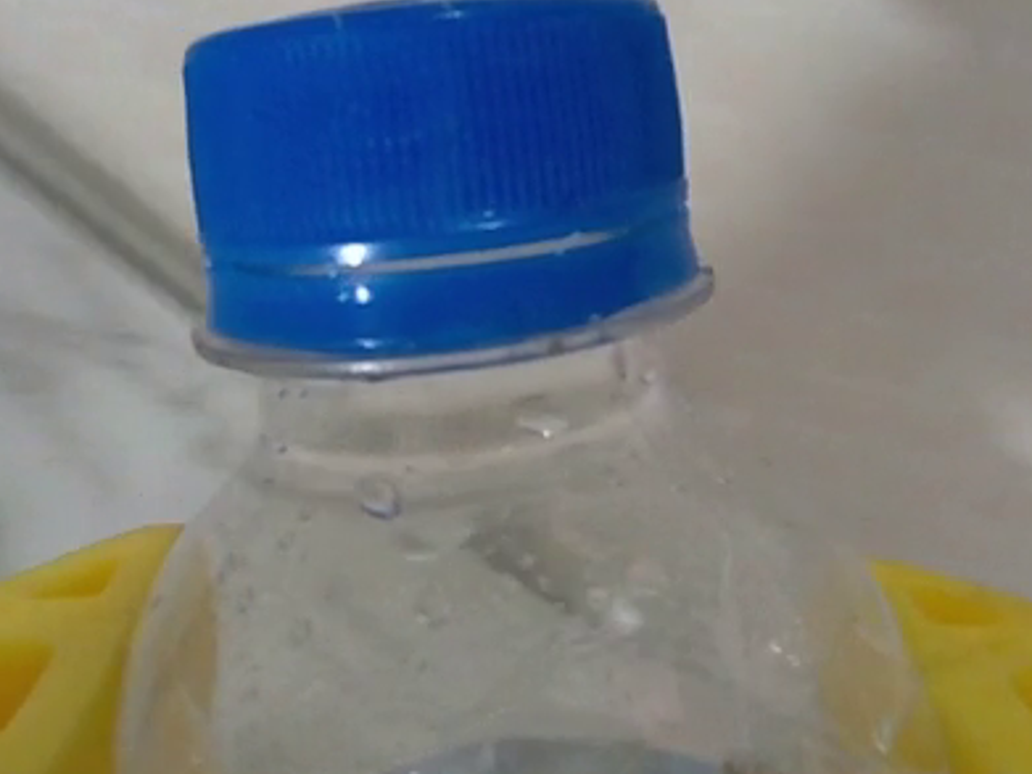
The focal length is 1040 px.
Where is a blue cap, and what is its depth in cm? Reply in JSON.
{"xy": [436, 178], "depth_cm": 7.7}
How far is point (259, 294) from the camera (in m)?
0.082
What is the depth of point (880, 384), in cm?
47.2
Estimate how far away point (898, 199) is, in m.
0.392
